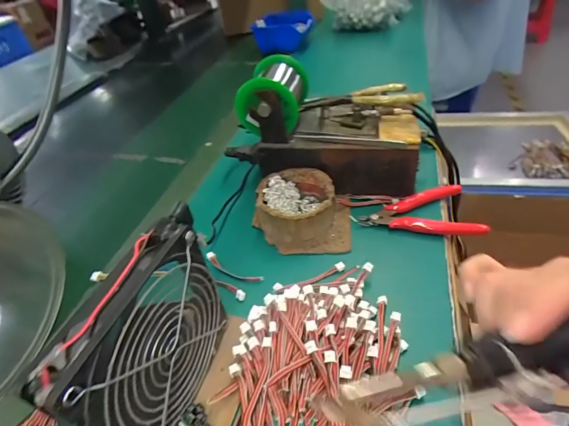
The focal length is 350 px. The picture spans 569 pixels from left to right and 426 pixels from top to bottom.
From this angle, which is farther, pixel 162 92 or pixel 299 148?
pixel 162 92

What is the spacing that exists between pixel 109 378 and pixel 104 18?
3.739 ft

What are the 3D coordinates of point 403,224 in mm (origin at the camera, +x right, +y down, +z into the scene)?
(124, 12, 369)

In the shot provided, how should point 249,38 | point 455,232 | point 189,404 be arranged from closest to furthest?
1. point 189,404
2. point 455,232
3. point 249,38

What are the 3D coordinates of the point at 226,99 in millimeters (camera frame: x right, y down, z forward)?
(-171, -334, 1033)

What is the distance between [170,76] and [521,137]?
44.99 inches

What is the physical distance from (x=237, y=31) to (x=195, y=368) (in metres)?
1.003

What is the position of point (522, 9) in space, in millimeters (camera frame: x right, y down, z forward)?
(784, -672, 1161)

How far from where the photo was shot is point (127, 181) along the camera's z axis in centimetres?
53.9

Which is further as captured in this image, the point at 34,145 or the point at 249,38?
the point at 249,38

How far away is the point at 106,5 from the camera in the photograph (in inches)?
38.30

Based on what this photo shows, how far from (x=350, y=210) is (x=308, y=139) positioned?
95 mm

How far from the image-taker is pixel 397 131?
1.256 feet

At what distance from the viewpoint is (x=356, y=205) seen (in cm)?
41.0

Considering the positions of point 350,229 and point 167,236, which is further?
point 350,229

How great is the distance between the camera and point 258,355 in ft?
0.898

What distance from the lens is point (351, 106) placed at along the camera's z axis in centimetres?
40.2

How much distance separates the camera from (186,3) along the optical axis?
122.1 centimetres

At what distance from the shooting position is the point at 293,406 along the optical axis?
249 mm

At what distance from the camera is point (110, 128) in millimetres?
1204

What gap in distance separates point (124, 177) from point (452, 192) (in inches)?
18.14

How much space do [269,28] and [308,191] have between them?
63.3 centimetres

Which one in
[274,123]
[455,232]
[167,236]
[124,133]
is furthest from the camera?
[124,133]
